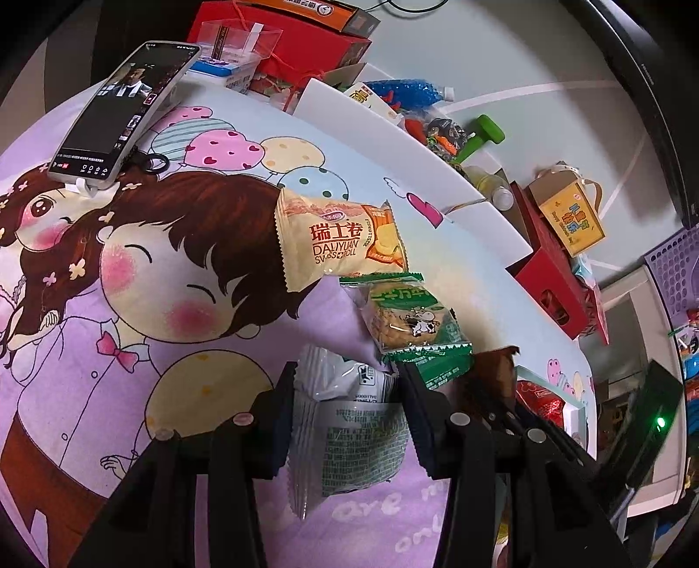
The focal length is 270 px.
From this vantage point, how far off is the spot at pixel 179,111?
17.1 centimetres
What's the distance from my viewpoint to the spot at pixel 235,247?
15.0 centimetres
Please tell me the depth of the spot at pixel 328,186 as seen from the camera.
21.3 centimetres
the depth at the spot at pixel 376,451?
10.0 centimetres
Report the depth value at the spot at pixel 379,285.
17.1 centimetres
